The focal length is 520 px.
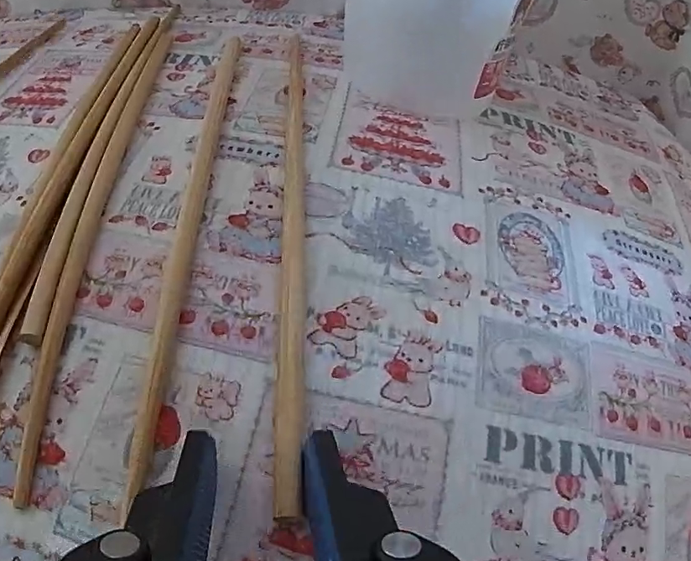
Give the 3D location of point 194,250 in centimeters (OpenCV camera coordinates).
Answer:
(-4.9, -1.0, 16.4)

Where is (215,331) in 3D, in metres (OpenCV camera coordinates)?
(-0.038, 0.015, 0.147)

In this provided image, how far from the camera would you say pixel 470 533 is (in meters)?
0.121

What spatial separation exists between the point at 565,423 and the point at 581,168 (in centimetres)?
13.3

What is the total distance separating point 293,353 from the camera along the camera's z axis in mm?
144

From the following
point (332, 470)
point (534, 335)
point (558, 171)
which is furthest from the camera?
point (558, 171)

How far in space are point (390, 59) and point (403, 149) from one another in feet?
0.140

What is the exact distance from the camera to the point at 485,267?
17.7 cm

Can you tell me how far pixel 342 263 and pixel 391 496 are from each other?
7.7 cm

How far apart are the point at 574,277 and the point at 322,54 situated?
0.167 meters

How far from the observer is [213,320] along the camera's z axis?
149 millimetres

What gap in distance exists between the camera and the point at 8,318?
0.446 feet

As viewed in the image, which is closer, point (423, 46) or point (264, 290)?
point (264, 290)

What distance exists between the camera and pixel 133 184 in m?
0.180

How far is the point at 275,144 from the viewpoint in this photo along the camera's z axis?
0.202 metres

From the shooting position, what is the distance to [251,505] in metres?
0.118

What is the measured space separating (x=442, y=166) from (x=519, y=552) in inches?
5.80

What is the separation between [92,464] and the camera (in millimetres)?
117

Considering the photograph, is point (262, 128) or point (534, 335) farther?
point (262, 128)

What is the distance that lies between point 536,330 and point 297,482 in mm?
93

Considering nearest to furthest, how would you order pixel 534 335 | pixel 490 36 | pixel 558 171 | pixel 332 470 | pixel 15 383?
pixel 332 470 → pixel 15 383 → pixel 534 335 → pixel 490 36 → pixel 558 171

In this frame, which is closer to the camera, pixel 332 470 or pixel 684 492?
pixel 332 470

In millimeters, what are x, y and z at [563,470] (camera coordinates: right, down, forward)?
(66, 54, 135)
